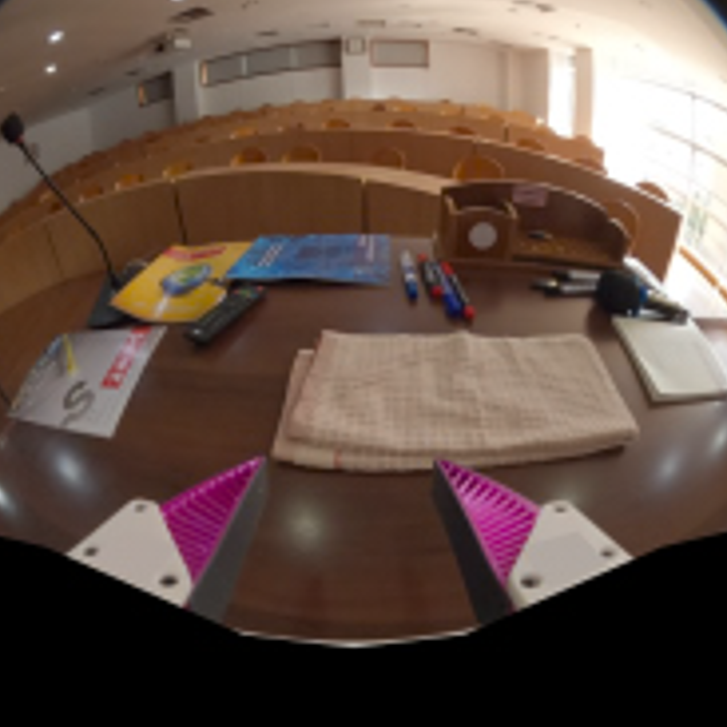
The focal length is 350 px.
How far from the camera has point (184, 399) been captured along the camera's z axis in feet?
1.223

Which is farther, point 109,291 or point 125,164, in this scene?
point 125,164

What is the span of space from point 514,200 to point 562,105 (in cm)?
648.8

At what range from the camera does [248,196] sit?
7.048ft

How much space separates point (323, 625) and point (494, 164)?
273.0 cm

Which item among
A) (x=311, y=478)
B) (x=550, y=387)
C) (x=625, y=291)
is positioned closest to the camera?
(x=311, y=478)

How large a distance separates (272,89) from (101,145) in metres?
4.345

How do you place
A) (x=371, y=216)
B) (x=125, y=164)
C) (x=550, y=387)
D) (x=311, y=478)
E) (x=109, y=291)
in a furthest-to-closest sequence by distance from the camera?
(x=125, y=164) → (x=371, y=216) → (x=109, y=291) → (x=550, y=387) → (x=311, y=478)

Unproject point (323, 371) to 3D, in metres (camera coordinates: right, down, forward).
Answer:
(-0.044, 0.009, 0.382)

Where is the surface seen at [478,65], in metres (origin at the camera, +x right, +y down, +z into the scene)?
(2.410, -5.879, 4.695)

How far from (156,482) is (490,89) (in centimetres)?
787.4

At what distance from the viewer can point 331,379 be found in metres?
0.374

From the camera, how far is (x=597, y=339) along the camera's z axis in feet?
1.432

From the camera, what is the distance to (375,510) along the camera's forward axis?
0.280 m

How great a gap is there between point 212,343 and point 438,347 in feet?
0.986

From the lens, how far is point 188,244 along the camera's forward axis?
2548 mm

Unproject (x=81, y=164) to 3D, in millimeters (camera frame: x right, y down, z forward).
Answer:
(-5301, -3558, 3940)

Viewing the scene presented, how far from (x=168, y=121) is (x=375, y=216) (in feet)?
22.489

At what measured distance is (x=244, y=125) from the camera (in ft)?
13.529

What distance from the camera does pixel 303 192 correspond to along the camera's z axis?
1.976 meters

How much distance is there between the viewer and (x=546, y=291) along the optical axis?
527 mm

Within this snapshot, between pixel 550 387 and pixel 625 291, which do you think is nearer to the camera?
pixel 550 387

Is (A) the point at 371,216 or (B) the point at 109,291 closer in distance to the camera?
(B) the point at 109,291
